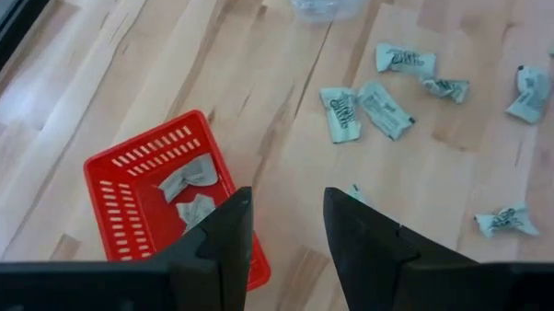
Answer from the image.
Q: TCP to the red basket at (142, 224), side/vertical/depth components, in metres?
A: 0.125 metres left, 0.111 metres down and 0.145 metres forward, relative to the hand.
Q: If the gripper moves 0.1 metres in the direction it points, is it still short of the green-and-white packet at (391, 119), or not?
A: yes
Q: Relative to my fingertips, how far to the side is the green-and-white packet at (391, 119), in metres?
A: 0.118 metres right to line up with the green-and-white packet at (391, 119).
